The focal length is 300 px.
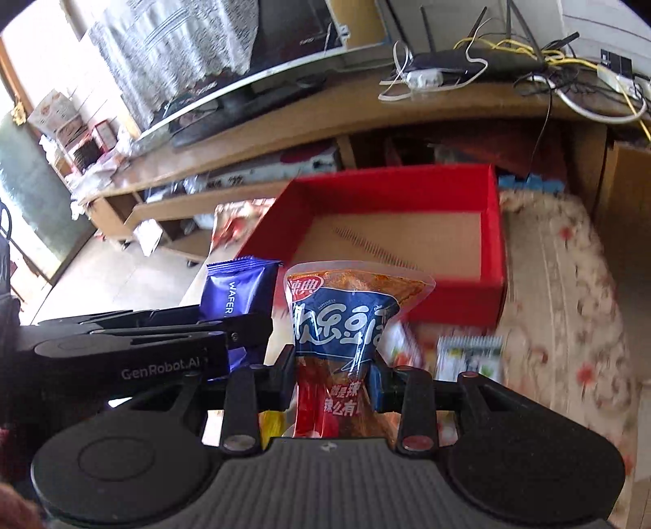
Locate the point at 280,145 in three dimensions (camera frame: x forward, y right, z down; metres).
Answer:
(0.412, -0.071, -0.203)

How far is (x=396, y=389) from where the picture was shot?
3.65 inches

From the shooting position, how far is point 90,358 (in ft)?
0.261

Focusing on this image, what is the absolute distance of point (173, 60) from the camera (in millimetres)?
543

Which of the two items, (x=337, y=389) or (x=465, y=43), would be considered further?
(x=465, y=43)

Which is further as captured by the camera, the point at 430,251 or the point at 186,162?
the point at 186,162

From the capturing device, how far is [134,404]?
0.217ft

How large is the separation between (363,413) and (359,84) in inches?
23.39

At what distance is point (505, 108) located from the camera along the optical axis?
0.933 ft

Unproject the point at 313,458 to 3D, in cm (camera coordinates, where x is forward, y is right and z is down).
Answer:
(5.3, -0.3, 3.5)

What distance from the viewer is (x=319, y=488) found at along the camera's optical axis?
1.77 inches

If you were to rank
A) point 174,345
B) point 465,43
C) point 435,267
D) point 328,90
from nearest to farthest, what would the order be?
point 174,345
point 435,267
point 465,43
point 328,90

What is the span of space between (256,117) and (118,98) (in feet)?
1.955

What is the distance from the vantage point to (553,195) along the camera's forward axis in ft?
1.013

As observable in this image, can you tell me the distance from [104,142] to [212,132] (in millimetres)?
969

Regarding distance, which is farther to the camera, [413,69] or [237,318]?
[413,69]

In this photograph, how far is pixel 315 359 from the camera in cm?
12.7

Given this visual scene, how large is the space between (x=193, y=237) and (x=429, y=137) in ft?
2.416

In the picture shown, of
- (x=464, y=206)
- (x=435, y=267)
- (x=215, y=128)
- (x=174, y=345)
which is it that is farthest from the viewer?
(x=215, y=128)

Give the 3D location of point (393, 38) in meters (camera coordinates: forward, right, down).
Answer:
(0.476, 0.137, -0.520)

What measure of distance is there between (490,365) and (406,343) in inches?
3.08

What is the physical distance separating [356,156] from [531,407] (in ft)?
1.449

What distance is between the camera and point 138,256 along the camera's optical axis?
1280mm
